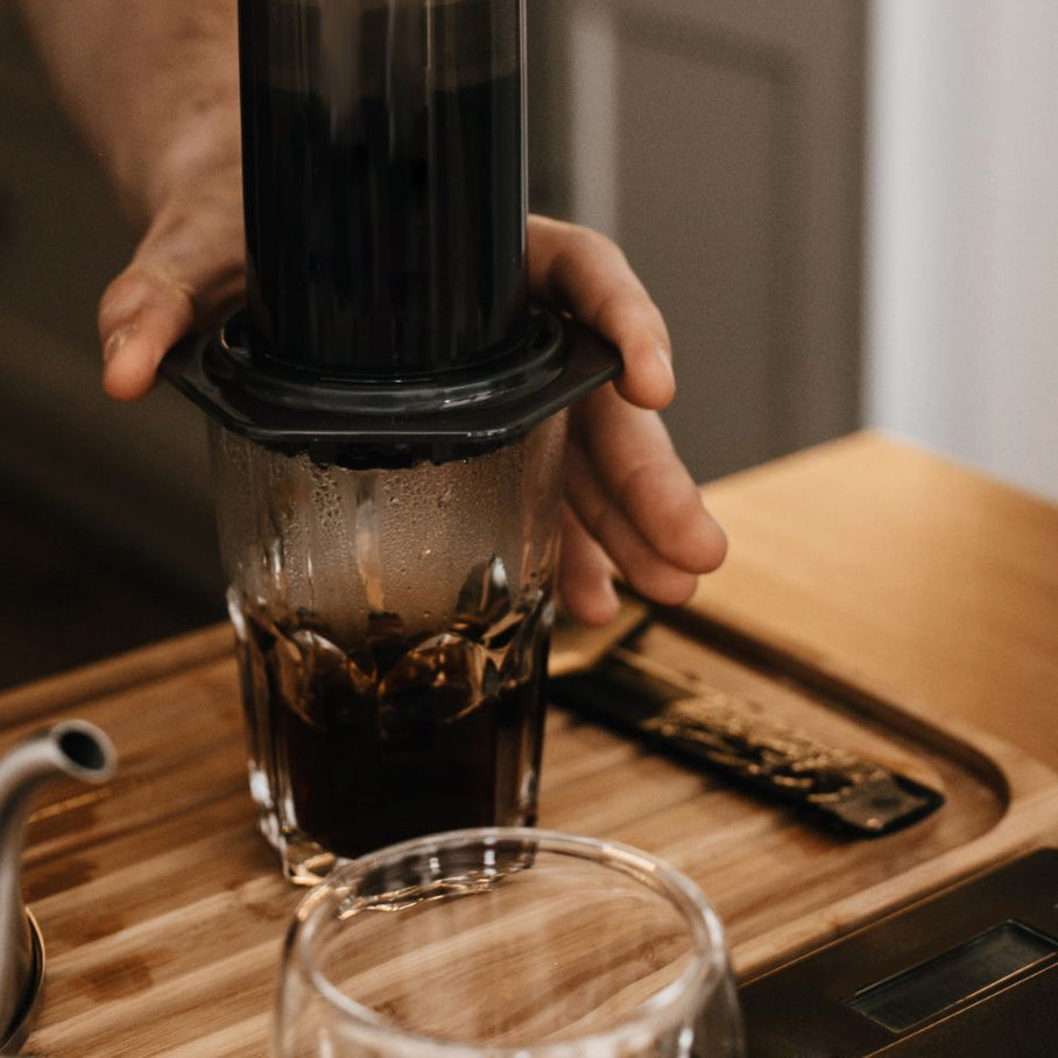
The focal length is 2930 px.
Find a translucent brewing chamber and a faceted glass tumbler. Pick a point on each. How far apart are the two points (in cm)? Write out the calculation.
Translucent brewing chamber: pixel (381, 108), depth ≈ 66.0 cm
Faceted glass tumbler: pixel (390, 640), depth ≈ 70.0 cm
Difference in the image plane ≈ 12.3 cm
Depth difference = 70.0 − 66.0 = 4.0 cm
Total distance = √(difference in the image plane² + depth difference²) = √(12.3² + 4.0²) = 12.9 cm
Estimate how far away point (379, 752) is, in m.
0.71
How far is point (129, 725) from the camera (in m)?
0.81
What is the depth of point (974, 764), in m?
0.79
